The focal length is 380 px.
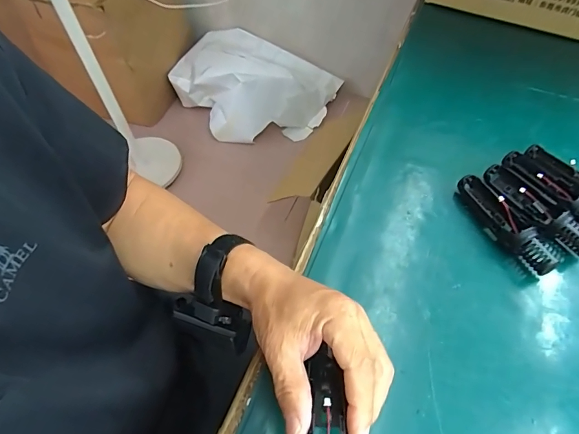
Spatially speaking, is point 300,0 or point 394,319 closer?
point 394,319

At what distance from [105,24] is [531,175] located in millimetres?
1349

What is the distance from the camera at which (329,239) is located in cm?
39.8

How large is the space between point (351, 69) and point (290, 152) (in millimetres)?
452

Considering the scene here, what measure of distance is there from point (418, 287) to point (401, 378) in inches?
3.41

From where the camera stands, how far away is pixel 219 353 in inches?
19.06

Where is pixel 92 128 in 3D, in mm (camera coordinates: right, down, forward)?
(-175, -78, 340)

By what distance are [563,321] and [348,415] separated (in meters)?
0.236

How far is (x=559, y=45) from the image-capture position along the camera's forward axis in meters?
0.599

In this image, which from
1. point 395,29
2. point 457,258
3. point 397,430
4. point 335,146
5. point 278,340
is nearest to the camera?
point 278,340

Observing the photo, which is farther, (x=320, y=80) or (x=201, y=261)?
(x=320, y=80)

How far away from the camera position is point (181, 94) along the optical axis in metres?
1.604

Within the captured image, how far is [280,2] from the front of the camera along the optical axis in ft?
5.070

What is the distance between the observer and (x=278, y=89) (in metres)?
1.481

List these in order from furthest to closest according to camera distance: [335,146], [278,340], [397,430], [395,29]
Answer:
[335,146] → [395,29] → [397,430] → [278,340]

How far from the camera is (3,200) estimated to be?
21.9 cm

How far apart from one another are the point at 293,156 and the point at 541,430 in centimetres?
131.4

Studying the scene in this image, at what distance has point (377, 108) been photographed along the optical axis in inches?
20.53

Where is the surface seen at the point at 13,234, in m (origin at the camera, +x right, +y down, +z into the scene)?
(-0.161, 0.010, 0.222)

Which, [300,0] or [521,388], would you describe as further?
[300,0]

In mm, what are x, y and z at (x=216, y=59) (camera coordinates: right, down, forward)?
(-297, -646, 1564)

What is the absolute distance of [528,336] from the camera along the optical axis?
0.340 meters

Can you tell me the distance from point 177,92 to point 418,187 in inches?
56.28
